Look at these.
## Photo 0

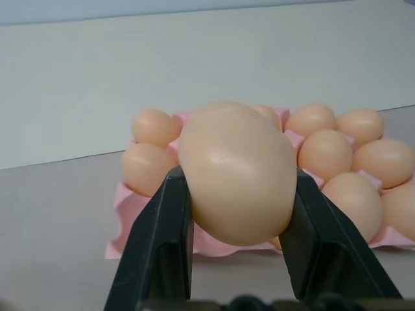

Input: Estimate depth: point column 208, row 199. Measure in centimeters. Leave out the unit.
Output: 7.3
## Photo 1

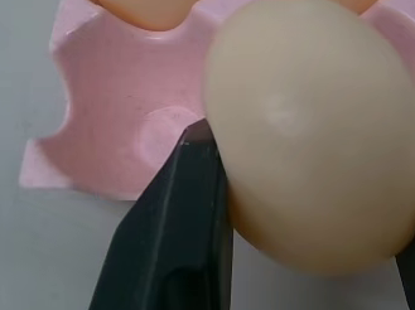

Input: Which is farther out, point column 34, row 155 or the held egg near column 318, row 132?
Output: point column 34, row 155
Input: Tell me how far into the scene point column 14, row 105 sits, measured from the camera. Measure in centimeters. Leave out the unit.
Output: 15.9
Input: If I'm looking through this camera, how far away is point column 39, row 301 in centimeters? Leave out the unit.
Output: 13.0
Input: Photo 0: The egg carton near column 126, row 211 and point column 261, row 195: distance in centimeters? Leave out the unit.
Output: 12.8
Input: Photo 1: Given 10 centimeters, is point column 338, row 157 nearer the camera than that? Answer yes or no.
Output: Yes.
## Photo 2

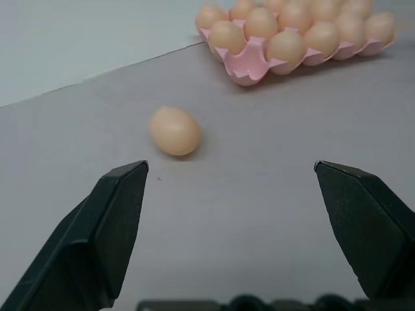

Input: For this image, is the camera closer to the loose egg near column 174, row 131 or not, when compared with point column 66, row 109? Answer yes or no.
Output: Yes.
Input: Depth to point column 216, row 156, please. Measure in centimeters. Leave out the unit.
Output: 22.5
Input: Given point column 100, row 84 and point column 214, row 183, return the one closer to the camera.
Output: point column 214, row 183
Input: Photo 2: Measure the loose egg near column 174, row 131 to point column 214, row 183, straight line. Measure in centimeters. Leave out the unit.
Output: 5.4
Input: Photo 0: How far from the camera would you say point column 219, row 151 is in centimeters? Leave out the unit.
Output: 7.4
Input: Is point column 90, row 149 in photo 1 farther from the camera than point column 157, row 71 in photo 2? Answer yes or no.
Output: No.
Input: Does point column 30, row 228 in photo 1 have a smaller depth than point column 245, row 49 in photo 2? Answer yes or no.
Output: Yes.
